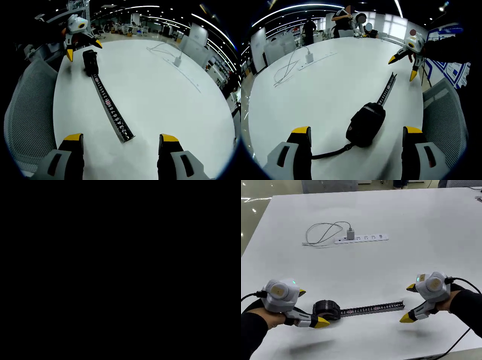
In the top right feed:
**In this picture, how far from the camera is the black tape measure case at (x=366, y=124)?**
About 10.5cm.

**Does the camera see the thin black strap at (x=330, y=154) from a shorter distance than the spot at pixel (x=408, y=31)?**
Yep.

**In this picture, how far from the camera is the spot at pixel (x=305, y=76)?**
About 29.0cm.

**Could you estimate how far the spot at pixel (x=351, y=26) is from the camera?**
About 119.9cm.

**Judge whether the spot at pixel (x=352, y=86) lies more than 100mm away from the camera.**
Yep.

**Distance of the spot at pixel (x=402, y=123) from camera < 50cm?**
Yep.

